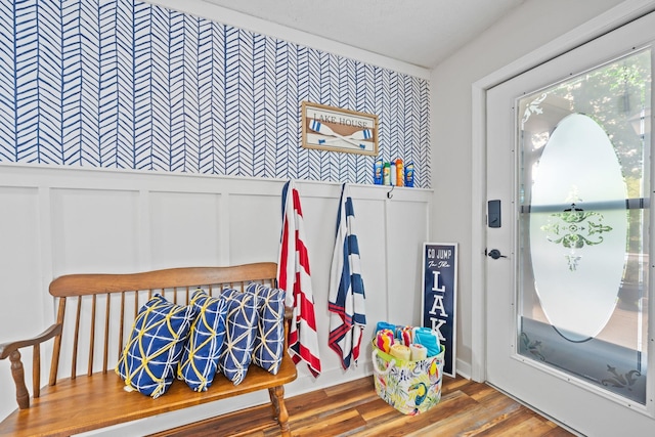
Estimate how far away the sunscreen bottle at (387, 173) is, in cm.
211.3
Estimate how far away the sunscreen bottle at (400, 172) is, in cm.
215.4
